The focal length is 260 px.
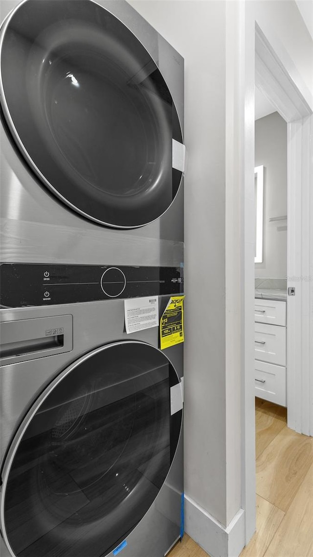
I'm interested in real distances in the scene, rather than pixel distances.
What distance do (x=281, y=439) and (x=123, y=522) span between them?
4.07 ft

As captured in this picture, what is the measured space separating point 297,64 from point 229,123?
98 centimetres

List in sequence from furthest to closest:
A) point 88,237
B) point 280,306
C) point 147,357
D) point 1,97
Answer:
point 280,306
point 147,357
point 88,237
point 1,97

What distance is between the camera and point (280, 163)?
246 centimetres

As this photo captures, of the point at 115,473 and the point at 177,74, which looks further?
the point at 177,74

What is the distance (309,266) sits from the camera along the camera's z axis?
1655 mm

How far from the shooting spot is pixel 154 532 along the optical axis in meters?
0.85

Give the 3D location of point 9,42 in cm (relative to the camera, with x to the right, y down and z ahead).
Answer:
(-28, -45, 51)

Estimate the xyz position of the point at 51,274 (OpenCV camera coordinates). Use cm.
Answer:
(-24, -1, 60)

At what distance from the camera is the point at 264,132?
102 inches

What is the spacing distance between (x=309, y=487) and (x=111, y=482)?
42.6 inches

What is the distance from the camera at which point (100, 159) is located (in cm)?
68

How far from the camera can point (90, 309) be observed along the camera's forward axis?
67 centimetres

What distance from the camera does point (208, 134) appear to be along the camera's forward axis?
92 centimetres

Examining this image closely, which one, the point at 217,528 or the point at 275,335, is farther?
the point at 275,335

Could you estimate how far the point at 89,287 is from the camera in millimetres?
672

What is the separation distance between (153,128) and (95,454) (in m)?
0.95

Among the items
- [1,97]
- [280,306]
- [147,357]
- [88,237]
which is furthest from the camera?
[280,306]

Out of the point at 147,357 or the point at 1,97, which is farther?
the point at 147,357

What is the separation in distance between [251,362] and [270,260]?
71.5 inches

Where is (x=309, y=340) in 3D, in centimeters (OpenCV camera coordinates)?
(95, 39, 165)

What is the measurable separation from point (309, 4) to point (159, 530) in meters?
2.57

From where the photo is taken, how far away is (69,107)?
61 cm
